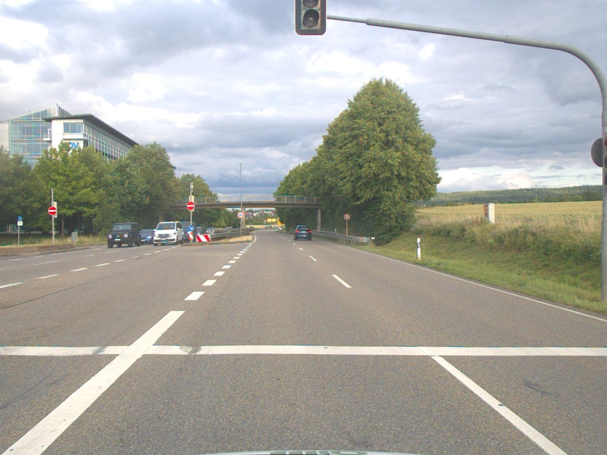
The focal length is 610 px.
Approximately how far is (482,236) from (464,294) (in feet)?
61.0

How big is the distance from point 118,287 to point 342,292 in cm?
553

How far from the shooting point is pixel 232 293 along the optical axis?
13.8 meters

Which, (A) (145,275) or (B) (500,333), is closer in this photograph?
(B) (500,333)

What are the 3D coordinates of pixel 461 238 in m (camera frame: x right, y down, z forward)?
(8.89, 0.57, 34.84)

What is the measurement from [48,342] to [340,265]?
16.2 meters

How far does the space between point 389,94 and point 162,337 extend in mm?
46443

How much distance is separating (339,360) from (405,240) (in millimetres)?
39939

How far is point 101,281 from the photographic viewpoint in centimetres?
1654

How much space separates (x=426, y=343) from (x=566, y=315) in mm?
4074

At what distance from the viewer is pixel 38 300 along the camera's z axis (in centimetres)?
1235

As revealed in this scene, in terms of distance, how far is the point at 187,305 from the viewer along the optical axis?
1167 centimetres

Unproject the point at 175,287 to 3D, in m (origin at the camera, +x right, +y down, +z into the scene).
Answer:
(-3.14, 1.41, 14.91)

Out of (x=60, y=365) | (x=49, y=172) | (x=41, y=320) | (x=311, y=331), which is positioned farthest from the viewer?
(x=49, y=172)

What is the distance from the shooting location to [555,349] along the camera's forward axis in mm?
7774

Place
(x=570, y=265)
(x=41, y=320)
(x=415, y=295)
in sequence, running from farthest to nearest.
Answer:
(x=570, y=265) > (x=415, y=295) > (x=41, y=320)

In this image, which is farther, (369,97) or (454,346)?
(369,97)

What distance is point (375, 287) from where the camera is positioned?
1551cm

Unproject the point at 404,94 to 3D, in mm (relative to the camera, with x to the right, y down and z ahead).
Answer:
(9014, -11315, 55025)

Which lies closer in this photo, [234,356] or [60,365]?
[60,365]

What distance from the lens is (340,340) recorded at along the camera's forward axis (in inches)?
320

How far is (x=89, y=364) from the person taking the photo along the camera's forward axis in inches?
265

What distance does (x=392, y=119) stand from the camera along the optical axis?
51.5 meters
